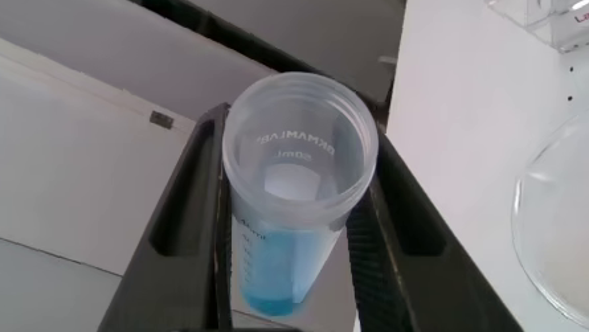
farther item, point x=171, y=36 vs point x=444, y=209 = point x=171, y=36
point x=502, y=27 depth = 35.9 cm
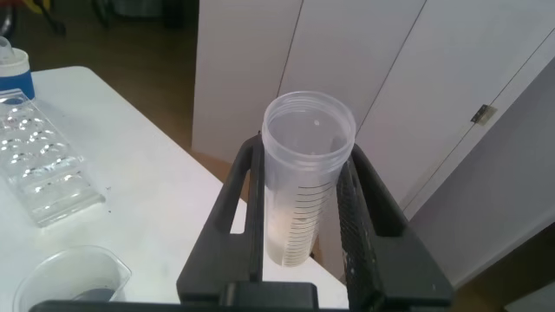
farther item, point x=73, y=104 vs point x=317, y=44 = point x=317, y=44
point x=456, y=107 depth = 65.7 cm
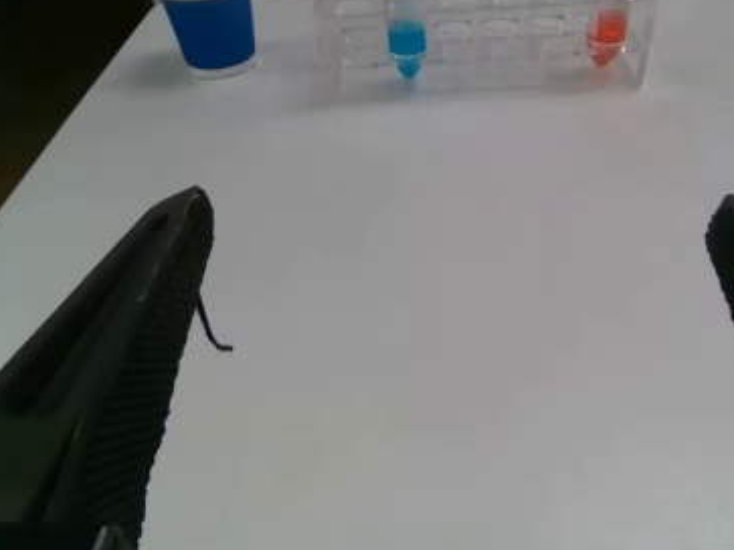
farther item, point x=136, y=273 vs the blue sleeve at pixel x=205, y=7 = the blue sleeve at pixel x=205, y=7
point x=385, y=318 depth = 33.2 cm
